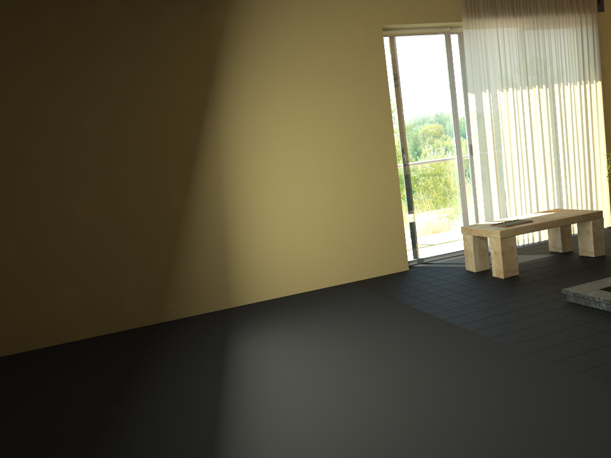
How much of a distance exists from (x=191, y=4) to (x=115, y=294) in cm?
242

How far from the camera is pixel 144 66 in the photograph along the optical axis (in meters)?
4.20

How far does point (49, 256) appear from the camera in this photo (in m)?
4.05

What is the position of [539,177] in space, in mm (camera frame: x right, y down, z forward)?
(2440, -455, 5527)

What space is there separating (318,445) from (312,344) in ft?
4.00

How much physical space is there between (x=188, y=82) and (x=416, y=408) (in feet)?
10.3

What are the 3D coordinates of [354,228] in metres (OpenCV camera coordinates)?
(0.45, 0.07, 4.90)

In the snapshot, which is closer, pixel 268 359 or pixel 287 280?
pixel 268 359

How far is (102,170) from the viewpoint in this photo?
414 centimetres

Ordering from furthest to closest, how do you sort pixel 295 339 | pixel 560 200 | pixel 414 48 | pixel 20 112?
pixel 560 200 → pixel 414 48 → pixel 20 112 → pixel 295 339

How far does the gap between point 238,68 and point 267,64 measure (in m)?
0.26

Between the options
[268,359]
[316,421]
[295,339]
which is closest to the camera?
[316,421]

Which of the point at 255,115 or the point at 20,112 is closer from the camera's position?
the point at 20,112

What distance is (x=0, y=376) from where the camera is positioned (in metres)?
3.53

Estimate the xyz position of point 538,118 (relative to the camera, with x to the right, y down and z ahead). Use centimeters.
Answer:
(242, -106, 549)

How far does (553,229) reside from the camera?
504 cm

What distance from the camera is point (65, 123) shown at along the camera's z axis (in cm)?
404

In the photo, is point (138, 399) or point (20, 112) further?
point (20, 112)

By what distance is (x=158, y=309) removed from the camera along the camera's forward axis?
14.2 feet

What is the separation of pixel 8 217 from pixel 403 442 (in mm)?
3313

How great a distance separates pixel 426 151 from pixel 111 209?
9.96 ft

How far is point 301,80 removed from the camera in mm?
4647

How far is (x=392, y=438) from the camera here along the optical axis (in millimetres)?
2126
